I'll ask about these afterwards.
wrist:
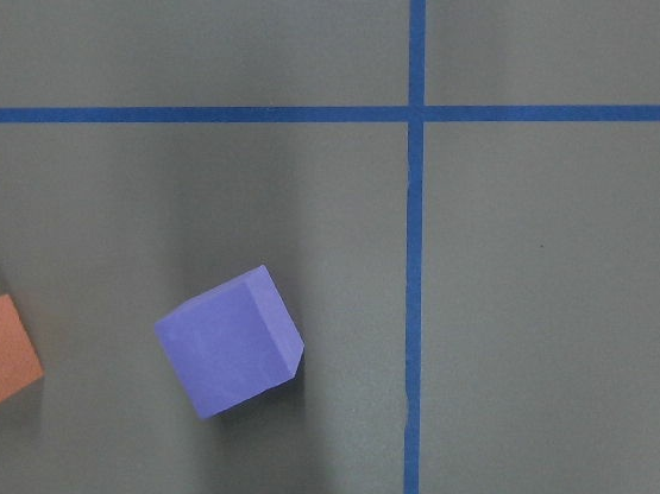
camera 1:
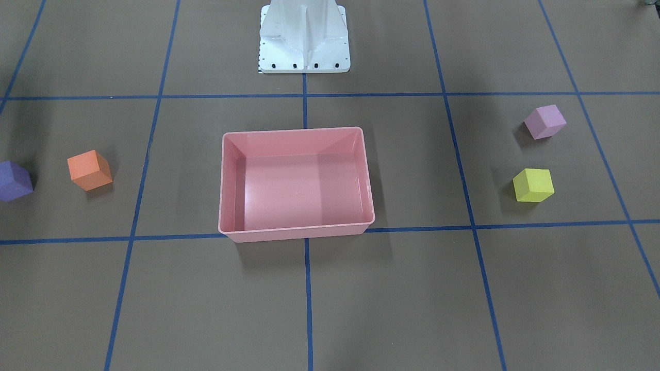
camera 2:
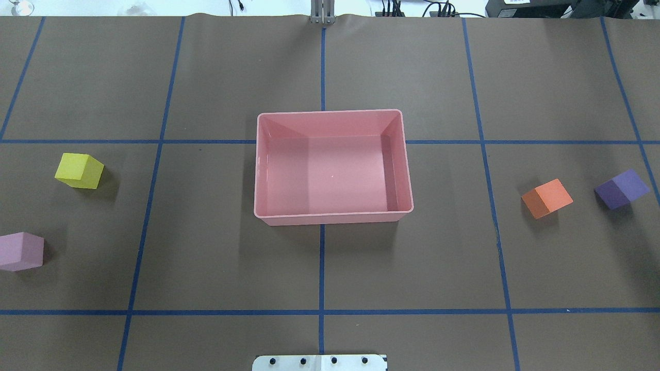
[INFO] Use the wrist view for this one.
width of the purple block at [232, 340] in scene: 7.7 cm.
